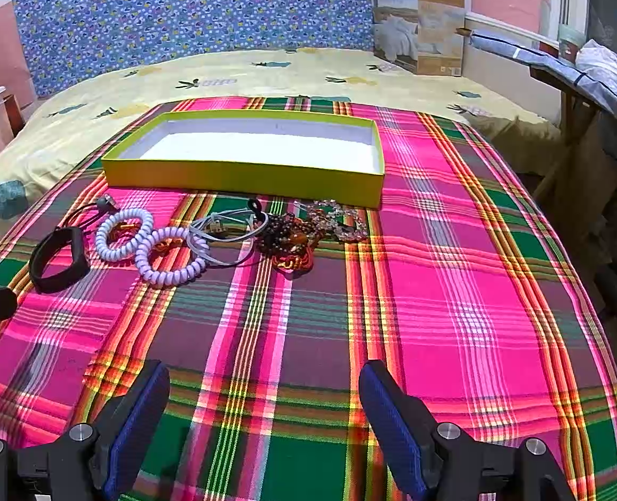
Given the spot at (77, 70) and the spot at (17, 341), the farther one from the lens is the spot at (77, 70).
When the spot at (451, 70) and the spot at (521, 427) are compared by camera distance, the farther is the spot at (451, 70).
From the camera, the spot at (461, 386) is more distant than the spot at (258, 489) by 5 centimetres.
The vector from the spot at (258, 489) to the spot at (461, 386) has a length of 12 centimetres.
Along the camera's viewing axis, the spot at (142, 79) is 104 centimetres out.
